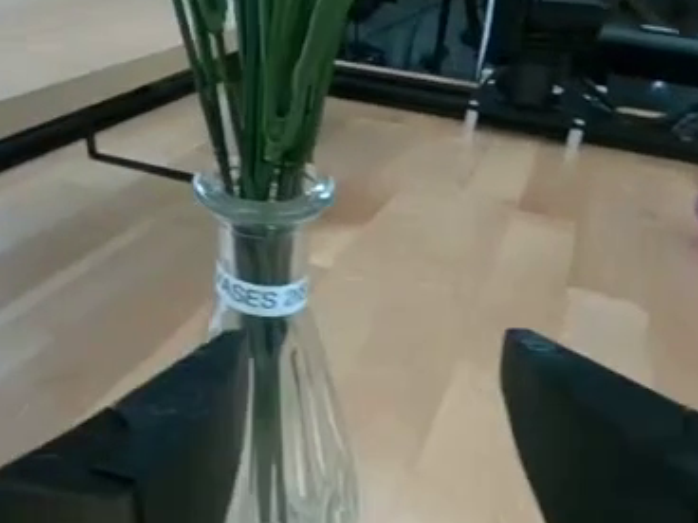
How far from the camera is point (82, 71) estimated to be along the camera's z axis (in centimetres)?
21.5

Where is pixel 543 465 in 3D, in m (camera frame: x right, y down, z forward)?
(0.028, 0.030, 0.092)

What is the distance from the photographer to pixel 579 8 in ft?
1.965

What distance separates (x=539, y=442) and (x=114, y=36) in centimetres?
25.0

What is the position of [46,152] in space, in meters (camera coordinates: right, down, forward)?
(-0.266, -0.096, 0.517)

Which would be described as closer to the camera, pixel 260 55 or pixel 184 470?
pixel 184 470

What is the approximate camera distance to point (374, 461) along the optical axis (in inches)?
10.31

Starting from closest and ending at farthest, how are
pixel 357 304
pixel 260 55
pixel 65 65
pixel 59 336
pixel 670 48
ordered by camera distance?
pixel 260 55, pixel 65 65, pixel 59 336, pixel 357 304, pixel 670 48

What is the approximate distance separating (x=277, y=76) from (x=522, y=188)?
0.451m

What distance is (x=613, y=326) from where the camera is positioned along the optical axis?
36.7 centimetres

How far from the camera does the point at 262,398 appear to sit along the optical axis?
0.152 m

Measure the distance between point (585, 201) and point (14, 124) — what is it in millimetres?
452

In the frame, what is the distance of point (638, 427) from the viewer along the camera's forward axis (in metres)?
0.071

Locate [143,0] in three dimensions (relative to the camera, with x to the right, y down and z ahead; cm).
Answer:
(-12.2, -15.4, 34.9)

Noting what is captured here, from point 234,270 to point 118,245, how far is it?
0.277 meters

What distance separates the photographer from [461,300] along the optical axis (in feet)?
1.233

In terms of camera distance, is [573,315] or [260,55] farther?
[573,315]

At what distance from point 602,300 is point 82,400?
30.4cm

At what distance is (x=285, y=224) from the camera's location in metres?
0.135

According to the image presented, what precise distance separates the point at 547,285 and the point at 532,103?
32.7 cm

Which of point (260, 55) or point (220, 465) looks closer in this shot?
point (220, 465)

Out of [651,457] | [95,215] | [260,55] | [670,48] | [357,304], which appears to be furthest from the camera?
[670,48]

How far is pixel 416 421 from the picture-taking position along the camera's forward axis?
0.934 ft
